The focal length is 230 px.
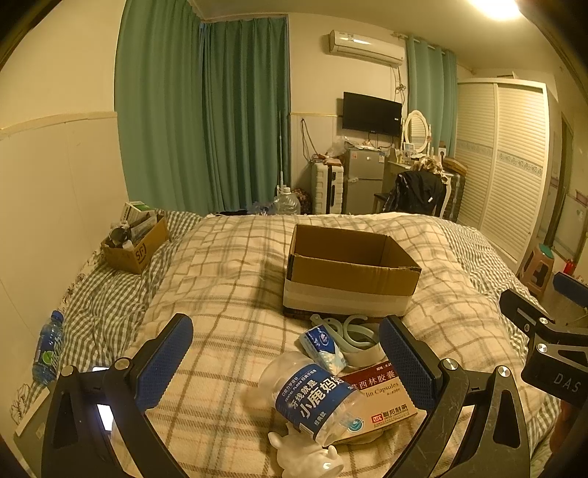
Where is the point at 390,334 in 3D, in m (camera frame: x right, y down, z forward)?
(0.047, 0.037, 0.090)

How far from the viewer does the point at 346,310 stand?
0.34 meters

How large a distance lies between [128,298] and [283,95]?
2.38m

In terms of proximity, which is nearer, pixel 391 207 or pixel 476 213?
pixel 391 207

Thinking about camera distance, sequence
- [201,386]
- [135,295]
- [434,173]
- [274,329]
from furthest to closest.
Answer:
[434,173] > [135,295] > [274,329] > [201,386]

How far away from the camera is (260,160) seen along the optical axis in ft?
7.71

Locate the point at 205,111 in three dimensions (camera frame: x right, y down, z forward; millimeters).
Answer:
(-857, -1487, 1970)

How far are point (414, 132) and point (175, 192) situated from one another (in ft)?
8.65

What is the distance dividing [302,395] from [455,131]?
340.4 cm

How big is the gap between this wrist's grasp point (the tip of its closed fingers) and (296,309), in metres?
0.23

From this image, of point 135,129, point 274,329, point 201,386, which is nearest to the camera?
point 201,386

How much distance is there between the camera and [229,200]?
2.55m

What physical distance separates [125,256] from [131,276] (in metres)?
0.06

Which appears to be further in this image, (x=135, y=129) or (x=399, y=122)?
(x=399, y=122)

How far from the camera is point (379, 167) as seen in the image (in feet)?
6.78

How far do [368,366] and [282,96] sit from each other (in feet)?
8.27

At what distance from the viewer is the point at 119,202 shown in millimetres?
758

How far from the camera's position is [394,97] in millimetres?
1975

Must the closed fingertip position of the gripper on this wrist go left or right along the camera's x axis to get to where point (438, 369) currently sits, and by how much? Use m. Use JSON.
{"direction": "right", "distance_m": 0.054}

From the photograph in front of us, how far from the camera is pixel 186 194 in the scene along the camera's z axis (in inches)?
67.43

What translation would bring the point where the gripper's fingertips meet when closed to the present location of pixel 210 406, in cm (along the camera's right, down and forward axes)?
(-7.3, 11.6, 4.3)

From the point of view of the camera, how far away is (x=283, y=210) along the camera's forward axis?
1938mm

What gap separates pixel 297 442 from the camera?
0.15 meters

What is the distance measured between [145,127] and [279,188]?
127.2 cm

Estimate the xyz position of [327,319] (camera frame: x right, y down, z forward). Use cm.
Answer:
(6.7, 10.8, 34.5)

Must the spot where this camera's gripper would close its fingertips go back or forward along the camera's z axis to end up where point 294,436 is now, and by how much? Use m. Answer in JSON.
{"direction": "forward", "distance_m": 0.024}
